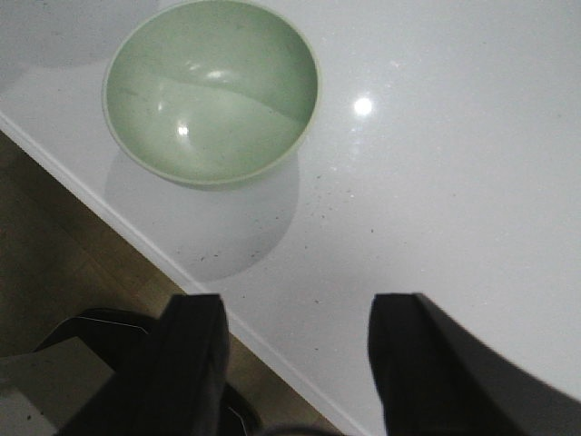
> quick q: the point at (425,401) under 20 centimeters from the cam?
yes
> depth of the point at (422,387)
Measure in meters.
0.082 meters
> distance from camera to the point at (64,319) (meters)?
1.016 meters
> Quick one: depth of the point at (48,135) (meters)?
0.331 meters
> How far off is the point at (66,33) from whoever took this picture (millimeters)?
362 millimeters
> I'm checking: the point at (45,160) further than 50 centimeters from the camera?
no
